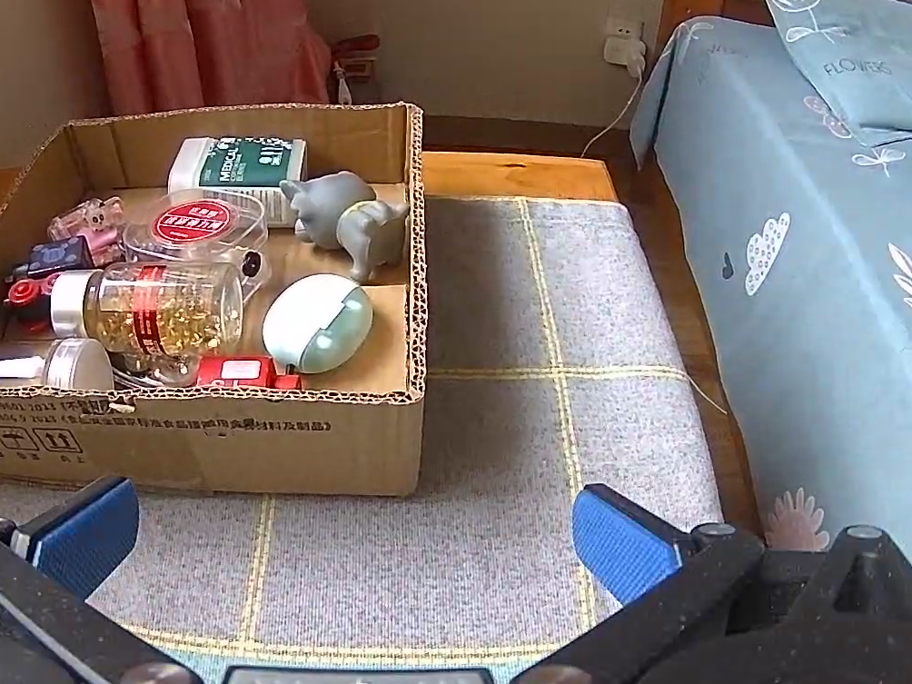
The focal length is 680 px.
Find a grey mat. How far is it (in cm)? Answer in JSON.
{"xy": [518, 342], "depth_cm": 38.0}
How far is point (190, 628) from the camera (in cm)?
27.1
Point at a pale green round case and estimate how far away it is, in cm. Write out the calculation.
Position in the image: (318, 324)
Opposite edges: (283, 290), (350, 357)
Size in the image = sqrt((350 - 283)^2 + (357 - 290)^2) = 95 px
Actual size: about 4.9 cm
Distance = focal length * actual size / size in the image = 680 * 4.9 / 95 = 35.1 cm
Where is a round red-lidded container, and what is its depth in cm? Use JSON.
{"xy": [195, 224], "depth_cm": 36.7}
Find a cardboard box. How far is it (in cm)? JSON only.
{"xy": [200, 442], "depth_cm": 27.9}
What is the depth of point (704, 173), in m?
0.976
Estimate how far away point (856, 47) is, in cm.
82.4
